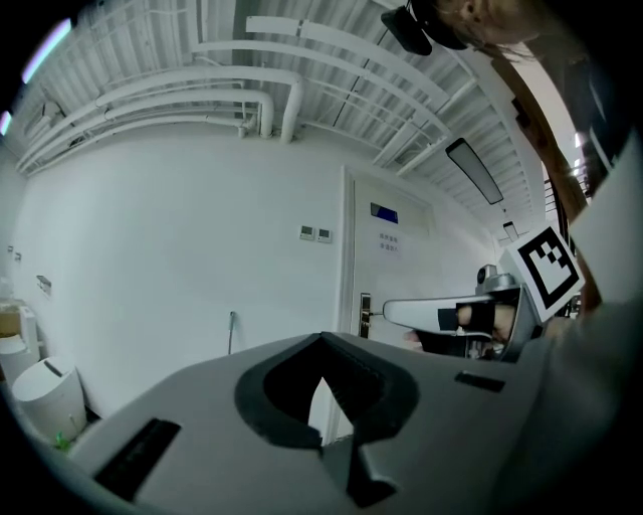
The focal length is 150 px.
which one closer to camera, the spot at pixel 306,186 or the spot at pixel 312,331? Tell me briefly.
The spot at pixel 312,331.
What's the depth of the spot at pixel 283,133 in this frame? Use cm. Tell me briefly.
Roughly 93.8 centimetres from the viewpoint.
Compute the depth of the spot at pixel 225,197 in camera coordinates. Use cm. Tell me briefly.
Estimated at 83.0 centimetres.
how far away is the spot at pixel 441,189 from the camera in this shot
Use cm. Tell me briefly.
It's roughly 184.4 centimetres from the lens.
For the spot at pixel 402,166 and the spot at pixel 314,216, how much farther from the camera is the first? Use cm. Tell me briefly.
by 54.2 centimetres
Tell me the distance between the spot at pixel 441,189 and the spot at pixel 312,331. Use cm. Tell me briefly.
Best guess: 258.0 centimetres.
